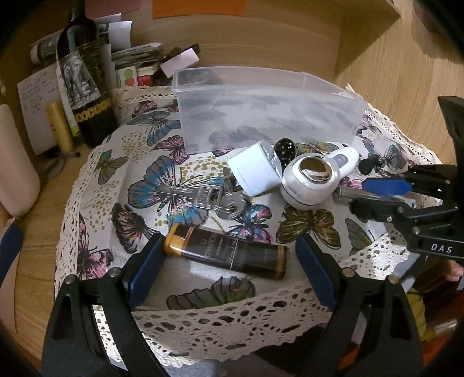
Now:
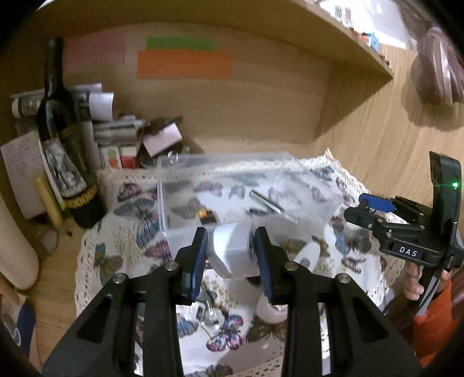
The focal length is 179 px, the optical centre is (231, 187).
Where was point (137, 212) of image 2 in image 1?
[151, 120]
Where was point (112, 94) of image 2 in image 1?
[130, 22]
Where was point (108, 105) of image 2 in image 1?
[127, 30]
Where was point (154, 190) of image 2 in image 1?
[170, 106]
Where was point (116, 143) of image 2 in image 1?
[133, 62]
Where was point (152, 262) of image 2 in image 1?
[160, 154]
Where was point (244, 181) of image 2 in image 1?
[265, 100]
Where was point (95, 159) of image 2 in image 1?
[111, 79]
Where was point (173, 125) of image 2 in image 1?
[190, 50]
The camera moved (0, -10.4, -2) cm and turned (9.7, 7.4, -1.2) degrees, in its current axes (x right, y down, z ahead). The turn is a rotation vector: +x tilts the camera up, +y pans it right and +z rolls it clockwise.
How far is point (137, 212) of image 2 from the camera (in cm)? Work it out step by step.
In image 1: (151, 120)
Lens distortion: too large to triangulate
Depth by eye: about 25.3 cm
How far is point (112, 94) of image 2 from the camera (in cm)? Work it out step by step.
In image 1: (130, 22)
Lens distortion: too large to triangulate
Depth by eye: about 19.1 cm
